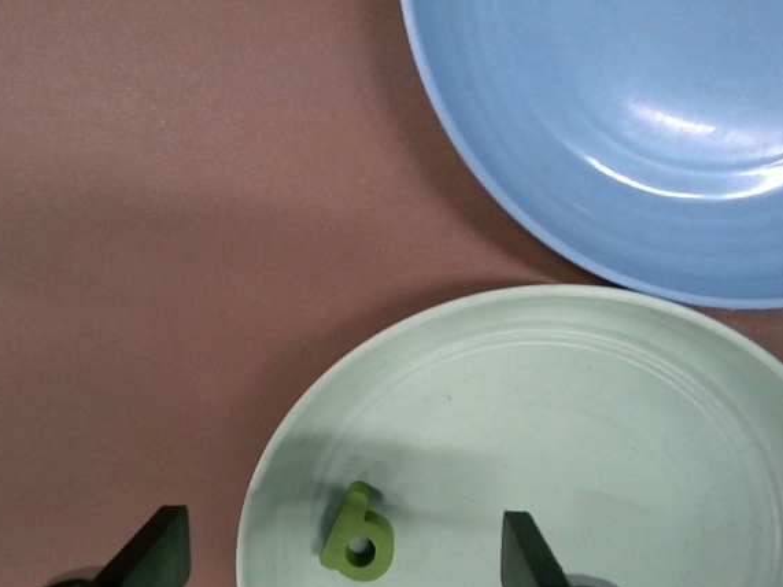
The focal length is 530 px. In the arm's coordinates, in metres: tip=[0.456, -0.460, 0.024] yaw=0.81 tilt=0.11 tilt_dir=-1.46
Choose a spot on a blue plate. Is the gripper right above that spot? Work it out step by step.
Blue plate: pixel (639, 130)
Where the gripper would land: (353, 506)
Gap right in the picture ≈ 0.089 m
Gap up in the picture ≈ 0.121 m
Picture right, in the arm's axes = (cos(yaw), sin(yaw)) = (cos(0.81), sin(0.81)) = (0.689, 0.724)
Picture up, in the arm's axes = (-sin(yaw), cos(yaw)) = (-0.724, 0.689)
Move = gap right × picture right + gap up × picture up = 0.089 × (0.689, 0.724) + 0.121 × (-0.724, 0.689) = (-0.026, 0.148) m
Goal = tip + move = (0.456, -0.460) + (-0.026, 0.148) = (0.430, -0.312) m
Distance to move = √((-0.026)² + 0.148²) = 0.150 m
Lined up (within 0.02 m)? 0.150 ≥ 0.02, so no
